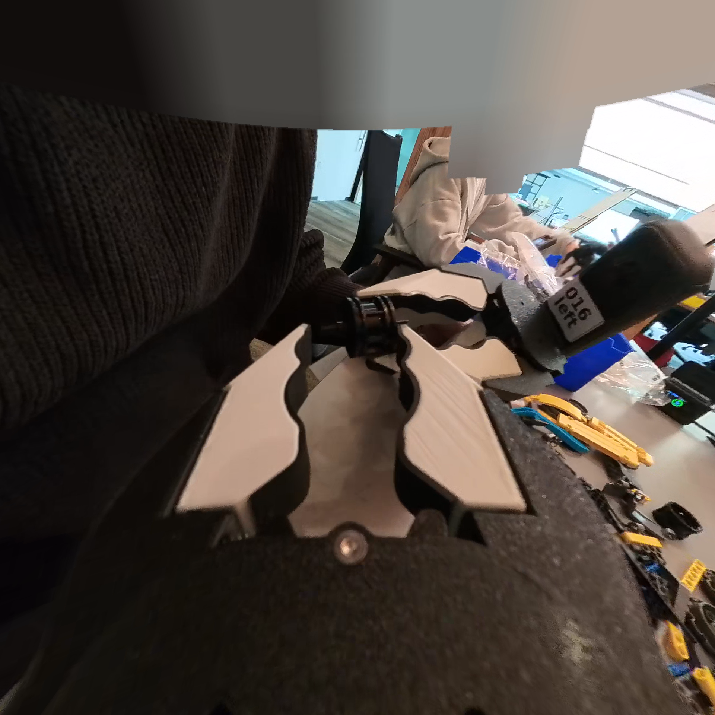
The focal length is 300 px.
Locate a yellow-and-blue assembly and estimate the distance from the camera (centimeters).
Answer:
(584, 429), 37.3 centimeters

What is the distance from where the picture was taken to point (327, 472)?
23.2 cm

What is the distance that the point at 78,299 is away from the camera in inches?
5.57

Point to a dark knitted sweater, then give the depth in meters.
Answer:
[135,251], 0.157 meters

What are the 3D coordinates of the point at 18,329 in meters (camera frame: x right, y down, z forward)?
(-0.139, -0.011, 0.123)

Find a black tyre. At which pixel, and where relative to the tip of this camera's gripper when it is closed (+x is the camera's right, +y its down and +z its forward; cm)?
(677, 514), offset (32.8, 17.6, 15.5)

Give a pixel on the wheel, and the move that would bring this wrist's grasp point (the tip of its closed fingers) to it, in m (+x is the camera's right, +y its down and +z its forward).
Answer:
(367,329), offset (0.005, 0.001, -0.012)

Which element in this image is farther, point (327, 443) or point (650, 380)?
point (650, 380)

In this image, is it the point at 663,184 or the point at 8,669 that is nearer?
the point at 8,669

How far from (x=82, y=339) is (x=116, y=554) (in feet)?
0.458

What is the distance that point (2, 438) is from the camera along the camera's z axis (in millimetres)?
150

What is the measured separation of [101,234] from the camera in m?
0.139

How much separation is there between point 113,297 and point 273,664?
177 millimetres

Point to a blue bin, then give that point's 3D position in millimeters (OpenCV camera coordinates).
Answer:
(592, 359), at (349, 4, 446)

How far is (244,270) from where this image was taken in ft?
0.957

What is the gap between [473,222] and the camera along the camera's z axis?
1.043 m

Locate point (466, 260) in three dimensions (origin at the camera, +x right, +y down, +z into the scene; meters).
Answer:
(0.224, -0.200, 0.619)

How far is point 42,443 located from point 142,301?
0.094 metres

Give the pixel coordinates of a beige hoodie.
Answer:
[445, 220]

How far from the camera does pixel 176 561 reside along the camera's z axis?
0.054m

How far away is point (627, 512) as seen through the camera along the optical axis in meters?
0.306

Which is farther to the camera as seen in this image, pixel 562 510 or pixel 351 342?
pixel 351 342

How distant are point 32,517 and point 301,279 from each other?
31.5 centimetres
